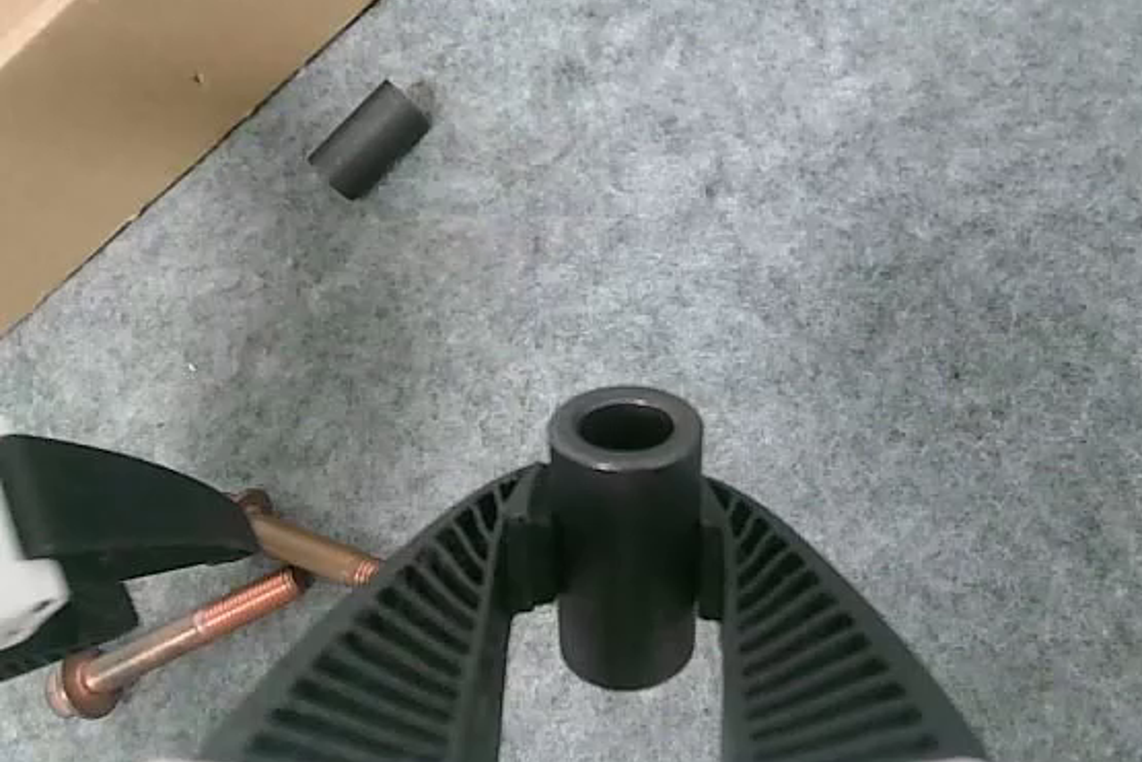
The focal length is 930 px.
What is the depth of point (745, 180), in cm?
25.6
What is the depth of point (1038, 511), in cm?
21.4
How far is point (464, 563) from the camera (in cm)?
10.7
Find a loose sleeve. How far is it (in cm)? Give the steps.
Pixel: (367, 136)
Opposite edges: (328, 184), (413, 100)
Apparent span = √((413 − 328)² + (184 − 100)²) = 120 px
Physical span ≈ 3.5 cm
Distance from the camera = focal length × physical span ÷ apparent span = 930 × 3.5 ÷ 120 = 27.1 cm
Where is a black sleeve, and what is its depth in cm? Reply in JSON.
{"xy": [622, 555], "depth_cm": 11.4}
